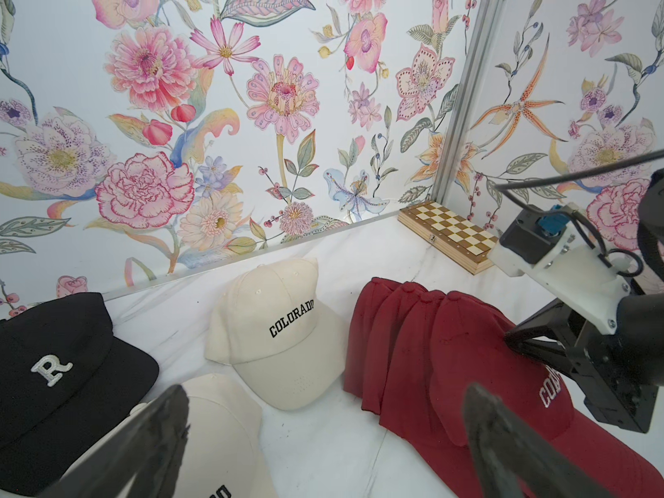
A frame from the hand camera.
### The spot at pixel column 369, row 422 closer than the spot at pixel column 545, row 35?
Yes.

### Need to know the nearer one: the spot at pixel column 150, row 143 or the spot at pixel column 541, row 86. Tell me briefly.
the spot at pixel column 150, row 143

### Estimate the distance from the camera to the spot at pixel column 33, row 286. I need it in millimetres. Tell me briefly.
Approximately 475 mm.

